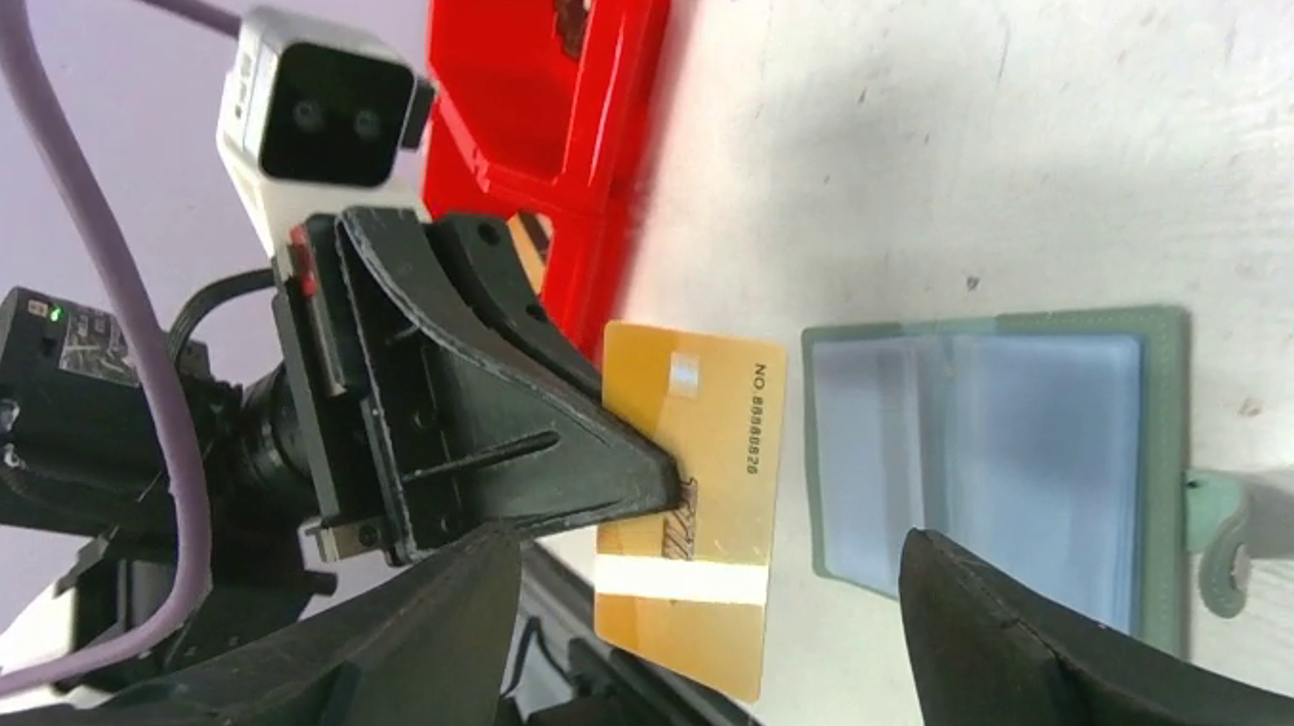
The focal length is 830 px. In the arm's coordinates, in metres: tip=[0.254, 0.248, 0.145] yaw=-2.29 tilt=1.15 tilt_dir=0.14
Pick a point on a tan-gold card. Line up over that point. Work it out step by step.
Tan-gold card: pixel (692, 386)
Where the gripper would land: (1154, 446)
Offset right in the picture ≈ -0.048 m
Offset up in the picture ≈ 0.018 m
Picture right, in the arm's axes = (cos(yaw), sin(yaw)) = (cos(-2.29), sin(-2.29)) = (-0.659, -0.752)
Picture up, in the arm's axes = (-sin(yaw), cos(yaw)) = (0.752, -0.659)
Move = offset right * picture right + offset up * picture up = -0.048 * (-0.659, -0.752) + 0.018 * (0.752, -0.659) = (0.045, 0.024) m
Goal = tip + move = (0.254, 0.248) + (0.045, 0.024) = (0.299, 0.272) m
Distance to move = sqrt(0.045^2 + 0.024^2) = 0.051 m
Lined up to begin with (within 0.02 m)? 0.051 >= 0.02, so no
